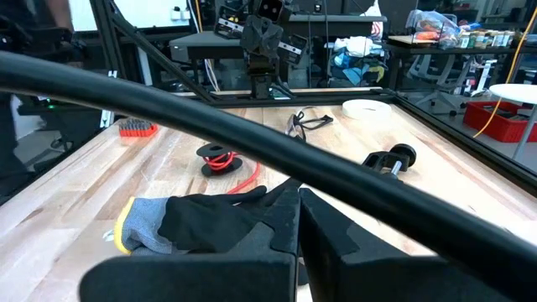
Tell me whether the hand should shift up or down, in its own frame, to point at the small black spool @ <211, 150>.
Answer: Down.
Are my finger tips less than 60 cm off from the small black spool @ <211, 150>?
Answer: Yes.
